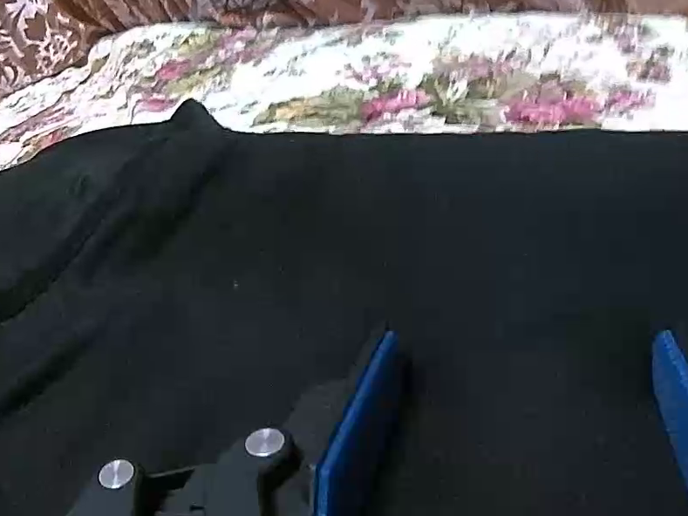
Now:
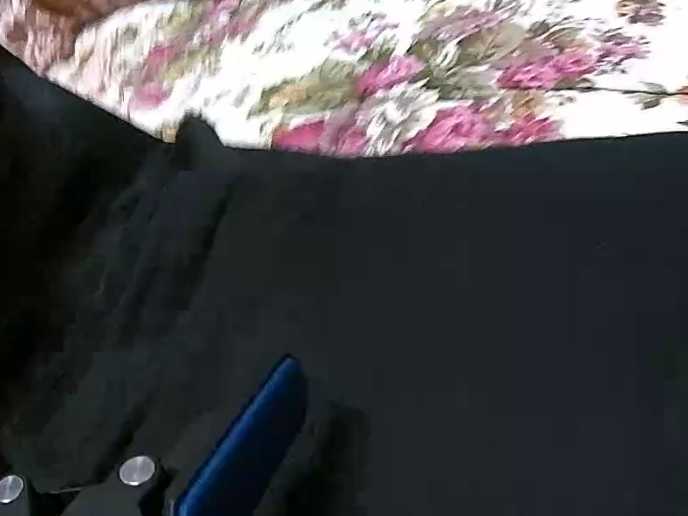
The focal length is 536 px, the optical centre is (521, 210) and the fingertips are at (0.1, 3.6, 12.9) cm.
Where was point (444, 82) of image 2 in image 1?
[451, 111]
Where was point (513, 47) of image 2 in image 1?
[522, 89]
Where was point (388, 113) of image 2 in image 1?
[393, 130]
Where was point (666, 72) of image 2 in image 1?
[671, 120]
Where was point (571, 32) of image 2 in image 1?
[580, 83]
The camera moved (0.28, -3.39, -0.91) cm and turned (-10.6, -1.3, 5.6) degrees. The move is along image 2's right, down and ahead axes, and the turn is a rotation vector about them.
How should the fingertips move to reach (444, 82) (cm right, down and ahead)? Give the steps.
Match in image 1: (451, 111)
Lens distortion: small
With the camera's turn undone = (451, 111) rotated by (10.6, 1.3, -5.6) degrees = (445, 11)
Shift in y = 11 - 82 = -71 px
Pixels from centre = 11 - 210 = -199 px
Depth = (focal length * move down - pixels from centre * move ahead) / shift = (536 * (-3.39) - (-199) * (-0.91)) / (-71) = (-1817.04 - 181.09) / (-71) = -1998.13 / (-71) = 28.1 cm
Right of the camera ~ -4.2 cm
Down from the camera ~ -6.9 cm
From the fingertips = (right, down, depth) - fingertips = (-4.2, -6.9, 28.1) - (0.1, 3.6, 12.9) = (-4.3, -10.5, 15.2) cm
Would the fingertips close on that exact spot? no
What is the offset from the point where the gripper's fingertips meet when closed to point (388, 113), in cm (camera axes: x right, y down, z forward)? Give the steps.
Match in image 1: (393, 130)
Lens distortion: small
With the camera's turn undone = (393, 130) rotated by (10.6, 1.3, -5.6) degrees = (388, 39)
Shift in y = 39 - 113 = -74 px
Pixels from centre = 39 - 210 = -171 px
Depth = (focal length * move down - pixels from centre * move ahead) / shift = (536 * (-3.39) - (-171) * (-0.91)) / (-74) = (-1817.04 - 155.61) / (-74) = -1972.65 / (-74) = 26.7 cm
Right of the camera ~ -6.9 cm
Down from the camera ~ -5.0 cm
From the fingertips = (right, down, depth) - fingertips = (-6.9, -5.0, 26.7) - (0.1, 3.6, 12.9) = (-7.0, -8.6, 13.8) cm
Would the fingertips close on that exact spot? no
